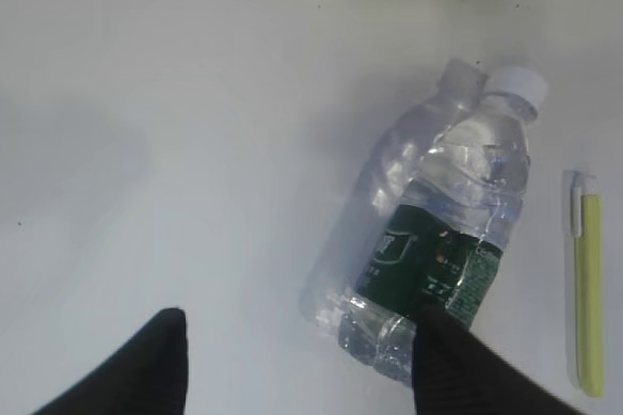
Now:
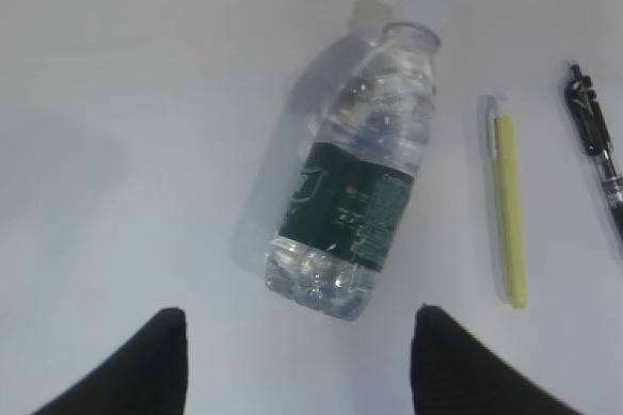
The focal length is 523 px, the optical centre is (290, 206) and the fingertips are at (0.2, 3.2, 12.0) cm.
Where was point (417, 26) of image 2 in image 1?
[515, 97]
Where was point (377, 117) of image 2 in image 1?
[469, 185]
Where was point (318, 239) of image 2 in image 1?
[402, 306]
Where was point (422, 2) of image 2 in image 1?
[523, 75]
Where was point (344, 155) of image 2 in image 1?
[434, 221]
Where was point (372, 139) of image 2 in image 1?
[464, 207]
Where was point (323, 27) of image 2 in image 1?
[413, 85]
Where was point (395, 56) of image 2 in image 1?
[491, 124]
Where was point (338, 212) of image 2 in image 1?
[427, 281]
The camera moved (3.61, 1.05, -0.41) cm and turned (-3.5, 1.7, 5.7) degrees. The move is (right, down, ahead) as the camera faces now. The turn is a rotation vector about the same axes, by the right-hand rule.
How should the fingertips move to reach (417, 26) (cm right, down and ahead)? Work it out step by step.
Same point in image 1: (515, 97)
Lens distortion: small
Corrected for the turn = (515, 97) rotated by (3.5, -1.7, -5.7) degrees = (487, 43)
Disparity in x = 487 − 417 = 70 px
Pixels from centre = 487 − 290 = 197 px
Depth = (focal length × move right − pixels from centre × move ahead) / disparity = (523 × 3.61 − 197 × (-0.41)) / 70 = (1888.03 − (-80.77)) / 70 = 1968.8 / 70 = 28.1 cm
Right of the camera = (x − centre x) × depth / focal length = (417 − 290) × 28.1 / 523 = 6.8 cm
Down from the camera = (y − centre y) × depth / focal length = (26 − 206) × 28.1 / 523 = -9.7 cm
Offset = (right, down, depth) − fingertips = (6.8, -9.7, 28.1) − (0.2, 3.2, 12.0) = (6.6, -12.9, 16.1) cm
Is that point where the fingertips would close? no
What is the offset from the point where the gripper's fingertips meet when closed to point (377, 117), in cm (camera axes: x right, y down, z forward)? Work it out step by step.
Same point in image 1: (469, 185)
Lens distortion: small
Corrected for the turn = (469, 185) rotated by (3.5, -1.7, -5.7) degrees = (448, 136)
Disparity in x = 448 − 377 = 71 px
Pixels from centre = 448 − 290 = 158 px
Depth = (focal length × move right − pixels from centre × move ahead) / disparity = (523 × 3.61 − 158 × (-0.41)) / 71 = (1888.03 − (-64.78)) / 71 = 1952.81 / 71 = 27.5 cm
Right of the camera = (x − centre x) × depth / focal length = (377 − 290) × 27.5 / 523 = 4.6 cm
Down from the camera = (y − centre y) × depth / focal length = (117 − 206) × 27.5 / 523 = -4.7 cm
Offset = (right, down, depth) − fingertips = (4.6, -4.7, 27.5) − (0.2, 3.2, 12.0) = (4.4, -7.9, 15.5) cm
Is that point where the fingertips would close? no
